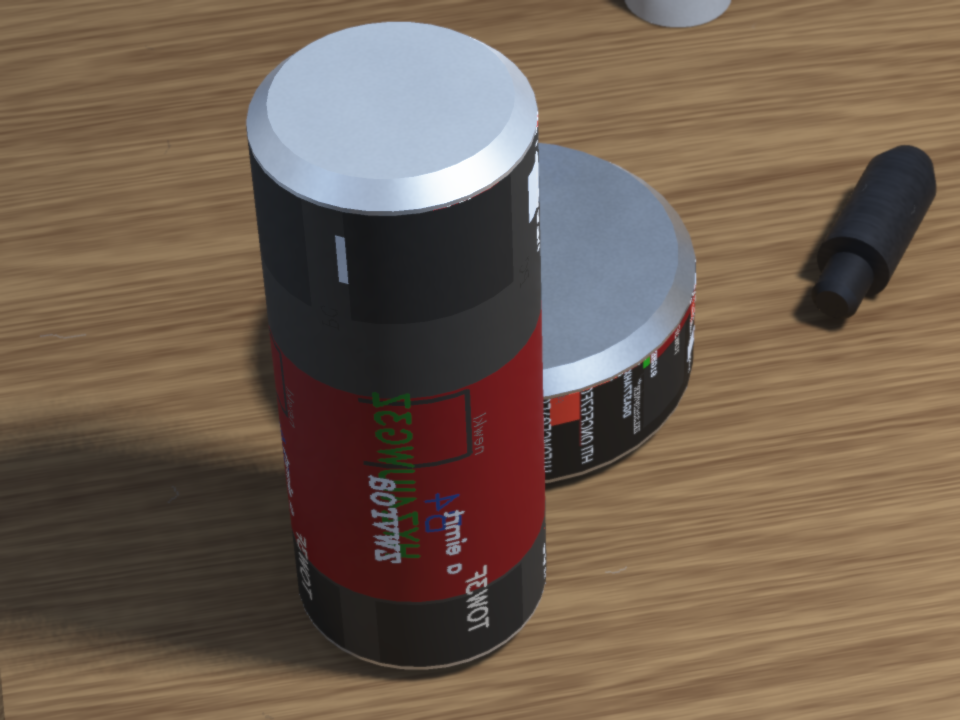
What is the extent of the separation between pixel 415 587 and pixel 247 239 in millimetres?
149

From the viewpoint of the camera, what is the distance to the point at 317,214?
49.2cm

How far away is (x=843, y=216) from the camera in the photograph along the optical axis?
654 millimetres

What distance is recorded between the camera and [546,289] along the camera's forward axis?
611 millimetres

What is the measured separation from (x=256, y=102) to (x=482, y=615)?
124 mm

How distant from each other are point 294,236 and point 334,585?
94 millimetres

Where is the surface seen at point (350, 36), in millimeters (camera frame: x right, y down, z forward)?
(-24, -60, 517)

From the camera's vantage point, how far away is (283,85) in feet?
1.663

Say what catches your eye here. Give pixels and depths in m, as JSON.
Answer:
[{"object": "can", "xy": [406, 336], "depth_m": 0.508}]

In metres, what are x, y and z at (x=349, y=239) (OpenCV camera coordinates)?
(-0.023, -0.021, 0.493)

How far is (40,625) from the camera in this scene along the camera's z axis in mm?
592

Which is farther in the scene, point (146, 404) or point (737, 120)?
point (737, 120)

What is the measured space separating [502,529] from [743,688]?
6.3 cm

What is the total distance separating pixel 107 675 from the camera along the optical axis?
1.909ft

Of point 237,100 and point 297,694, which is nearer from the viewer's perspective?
point 297,694

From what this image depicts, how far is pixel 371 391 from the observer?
51.9 cm

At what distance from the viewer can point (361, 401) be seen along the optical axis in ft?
1.712
